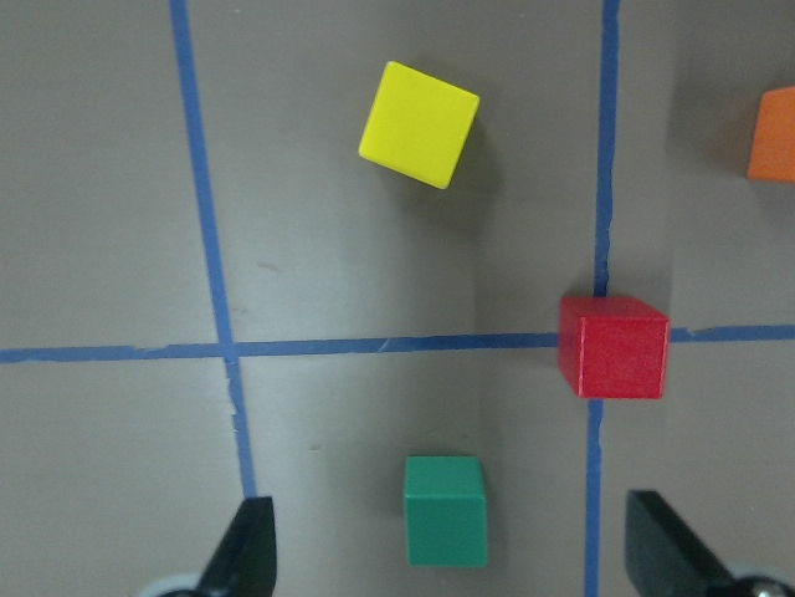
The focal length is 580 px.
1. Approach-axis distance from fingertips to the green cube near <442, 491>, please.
18.2 centimetres
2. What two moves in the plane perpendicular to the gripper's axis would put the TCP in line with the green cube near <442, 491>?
right: 1.2 centimetres, down: 8.0 centimetres
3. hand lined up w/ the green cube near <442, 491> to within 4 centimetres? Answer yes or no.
no
